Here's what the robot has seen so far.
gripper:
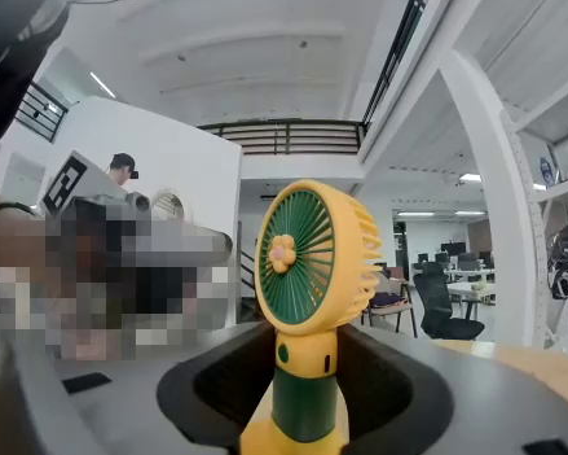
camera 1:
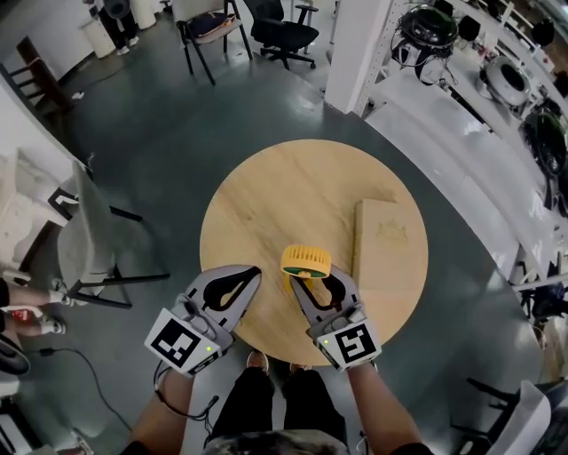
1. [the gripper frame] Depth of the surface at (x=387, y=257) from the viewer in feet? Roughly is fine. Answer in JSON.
{"answer_ft": 13}
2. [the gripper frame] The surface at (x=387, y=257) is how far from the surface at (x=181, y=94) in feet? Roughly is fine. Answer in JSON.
{"answer_ft": 25}
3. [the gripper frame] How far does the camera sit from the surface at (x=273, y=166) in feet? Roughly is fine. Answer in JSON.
{"answer_ft": 11}
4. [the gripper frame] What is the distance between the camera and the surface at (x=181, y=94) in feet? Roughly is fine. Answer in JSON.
{"answer_ft": 18}
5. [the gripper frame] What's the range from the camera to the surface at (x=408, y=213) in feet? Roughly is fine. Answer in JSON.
{"answer_ft": 15}
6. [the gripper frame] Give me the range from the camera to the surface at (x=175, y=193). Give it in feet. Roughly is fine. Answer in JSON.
{"answer_ft": 6}
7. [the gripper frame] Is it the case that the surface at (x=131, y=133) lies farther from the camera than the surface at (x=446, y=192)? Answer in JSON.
{"answer": false}
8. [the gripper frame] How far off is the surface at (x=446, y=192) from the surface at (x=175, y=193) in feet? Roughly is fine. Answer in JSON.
{"answer_ft": 18}
